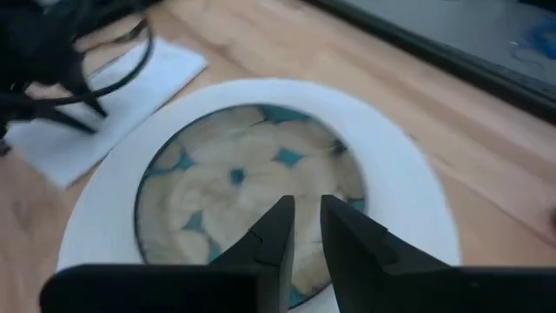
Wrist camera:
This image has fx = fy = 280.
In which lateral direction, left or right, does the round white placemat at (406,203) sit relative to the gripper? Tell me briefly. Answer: Confirmed: right.
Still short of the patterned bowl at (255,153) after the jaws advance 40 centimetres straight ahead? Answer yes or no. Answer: No
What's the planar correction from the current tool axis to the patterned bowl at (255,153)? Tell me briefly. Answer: Go 3.7 centimetres to the left and 4.6 centimetres down.
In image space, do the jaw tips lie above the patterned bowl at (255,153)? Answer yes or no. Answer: No.
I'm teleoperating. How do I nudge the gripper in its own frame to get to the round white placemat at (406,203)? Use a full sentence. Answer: You'd move 11.3 centimetres to the right, 8.2 centimetres down and 14.8 centimetres forward.
